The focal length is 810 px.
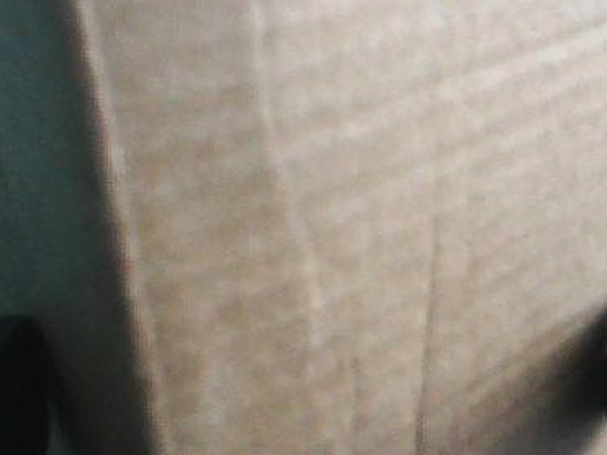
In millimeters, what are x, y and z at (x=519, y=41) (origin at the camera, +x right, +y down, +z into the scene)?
(25, -22, 93)

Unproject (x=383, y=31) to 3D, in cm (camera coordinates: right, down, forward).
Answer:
(0.8, -2.0, 8.1)

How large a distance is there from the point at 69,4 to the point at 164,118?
0.012 metres

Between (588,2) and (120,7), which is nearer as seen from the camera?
(120,7)

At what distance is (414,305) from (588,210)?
0.032 m

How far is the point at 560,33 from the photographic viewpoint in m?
0.097

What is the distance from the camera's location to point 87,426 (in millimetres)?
105

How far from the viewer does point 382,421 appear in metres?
0.098

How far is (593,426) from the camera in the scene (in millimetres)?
126

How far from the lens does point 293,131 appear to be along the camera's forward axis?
0.256ft

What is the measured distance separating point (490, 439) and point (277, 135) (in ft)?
0.188

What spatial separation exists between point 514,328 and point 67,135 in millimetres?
64

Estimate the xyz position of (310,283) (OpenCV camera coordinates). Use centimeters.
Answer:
(0.1, 0.6, 8.5)

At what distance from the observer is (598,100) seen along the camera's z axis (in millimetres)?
105

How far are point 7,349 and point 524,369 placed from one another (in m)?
0.068

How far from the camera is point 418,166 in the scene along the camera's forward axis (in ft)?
0.292

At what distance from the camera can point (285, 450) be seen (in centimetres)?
9.0

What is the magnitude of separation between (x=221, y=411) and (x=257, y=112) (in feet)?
0.100

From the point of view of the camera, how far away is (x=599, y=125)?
10.7 cm

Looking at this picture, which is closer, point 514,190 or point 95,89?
point 95,89

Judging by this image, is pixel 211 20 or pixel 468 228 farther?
pixel 468 228
